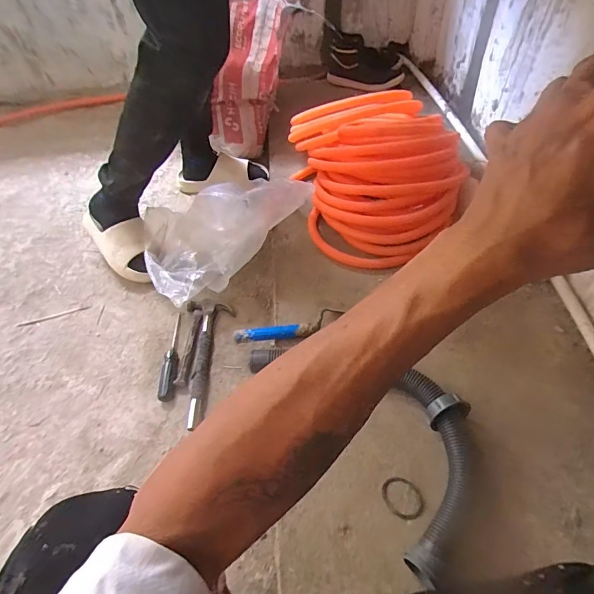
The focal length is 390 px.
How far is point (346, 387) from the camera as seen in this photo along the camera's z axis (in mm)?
194

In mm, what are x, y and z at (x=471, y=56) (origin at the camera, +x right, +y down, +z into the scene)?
(528, -728, 1177)

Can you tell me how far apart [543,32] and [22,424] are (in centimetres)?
132.2

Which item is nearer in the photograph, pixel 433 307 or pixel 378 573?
pixel 433 307

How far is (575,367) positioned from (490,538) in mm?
337

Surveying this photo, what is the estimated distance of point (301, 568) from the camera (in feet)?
1.77

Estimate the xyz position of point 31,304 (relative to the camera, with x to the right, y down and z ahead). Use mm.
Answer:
(-647, 19, 947)

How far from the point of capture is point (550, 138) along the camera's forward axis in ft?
0.59

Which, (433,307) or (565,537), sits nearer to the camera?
(433,307)

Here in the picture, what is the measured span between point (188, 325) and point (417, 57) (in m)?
1.39

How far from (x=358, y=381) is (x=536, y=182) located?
125 millimetres

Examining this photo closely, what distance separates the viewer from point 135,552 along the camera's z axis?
187 millimetres

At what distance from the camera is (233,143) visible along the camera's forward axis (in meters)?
1.20

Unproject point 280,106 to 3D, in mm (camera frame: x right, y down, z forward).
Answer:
(-55, -642, 1312)

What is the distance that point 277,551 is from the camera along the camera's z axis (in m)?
0.56

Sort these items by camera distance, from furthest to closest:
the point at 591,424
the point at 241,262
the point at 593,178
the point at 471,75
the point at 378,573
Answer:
the point at 471,75
the point at 241,262
the point at 591,424
the point at 378,573
the point at 593,178

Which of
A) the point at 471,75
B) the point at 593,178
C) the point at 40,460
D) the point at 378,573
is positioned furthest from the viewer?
the point at 471,75

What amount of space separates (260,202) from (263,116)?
18.91 inches

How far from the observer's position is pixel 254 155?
1.23 metres

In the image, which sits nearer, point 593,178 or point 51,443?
point 593,178

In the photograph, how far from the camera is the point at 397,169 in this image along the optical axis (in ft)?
2.98

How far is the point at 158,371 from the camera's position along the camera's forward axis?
2.608 feet

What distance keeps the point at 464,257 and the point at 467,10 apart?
53.23 inches
